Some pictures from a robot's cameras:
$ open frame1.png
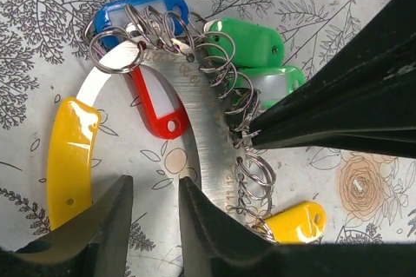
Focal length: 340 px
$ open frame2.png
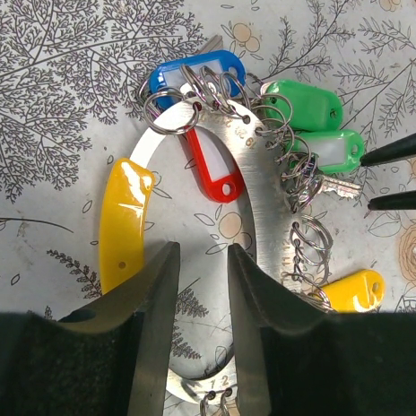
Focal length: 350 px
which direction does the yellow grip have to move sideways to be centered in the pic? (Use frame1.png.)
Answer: right
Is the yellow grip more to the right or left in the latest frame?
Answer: left
